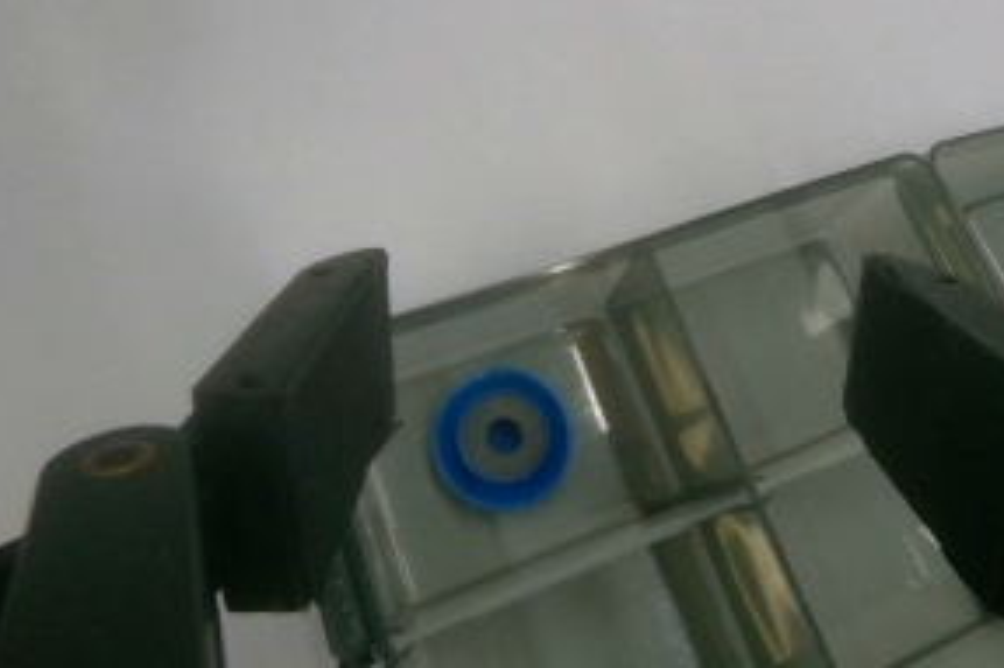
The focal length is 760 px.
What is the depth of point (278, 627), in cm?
14.6
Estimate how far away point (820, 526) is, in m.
0.171
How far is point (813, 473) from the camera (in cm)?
17.5
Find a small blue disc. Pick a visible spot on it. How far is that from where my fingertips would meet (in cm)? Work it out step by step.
Where the fingertips would meet: pixel (611, 292), depth ≈ 11.2 cm
Small blue disc: pixel (505, 449), depth ≈ 16.1 cm
Ahead = object depth - fingertip depth = 16.1 - 11.2 = 4.9 cm
Right of the fingertips ≈ -1.9 cm
Down from the fingertips ≈ 3.6 cm
Straight-line distance = √(ahead² + right² + down²) = √(4.9² + (-1.9)² + 3.6²) = 6.4 cm
